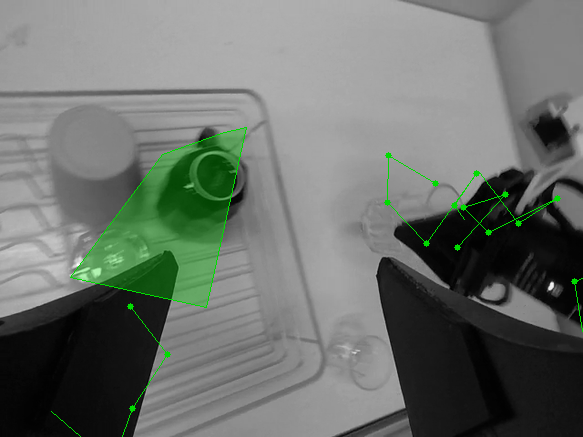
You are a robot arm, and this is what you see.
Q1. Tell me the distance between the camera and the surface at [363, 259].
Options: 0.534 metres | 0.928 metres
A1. 0.534 metres

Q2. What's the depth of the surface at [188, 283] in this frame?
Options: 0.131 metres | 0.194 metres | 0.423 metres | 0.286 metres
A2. 0.423 metres

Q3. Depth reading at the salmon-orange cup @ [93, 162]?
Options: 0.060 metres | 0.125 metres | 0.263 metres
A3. 0.263 metres

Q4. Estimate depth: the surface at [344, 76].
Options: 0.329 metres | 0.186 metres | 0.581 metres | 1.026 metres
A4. 0.581 metres

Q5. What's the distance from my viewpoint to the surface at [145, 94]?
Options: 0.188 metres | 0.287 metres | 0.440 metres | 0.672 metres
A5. 0.440 metres

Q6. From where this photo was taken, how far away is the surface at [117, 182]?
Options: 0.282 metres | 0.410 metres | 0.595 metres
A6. 0.282 metres

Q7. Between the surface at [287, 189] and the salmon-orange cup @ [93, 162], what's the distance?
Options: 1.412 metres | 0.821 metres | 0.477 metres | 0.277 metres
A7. 0.277 metres

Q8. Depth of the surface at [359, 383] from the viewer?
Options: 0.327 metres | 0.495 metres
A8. 0.495 metres

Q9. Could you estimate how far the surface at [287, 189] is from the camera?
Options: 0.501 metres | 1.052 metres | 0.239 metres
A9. 0.501 metres

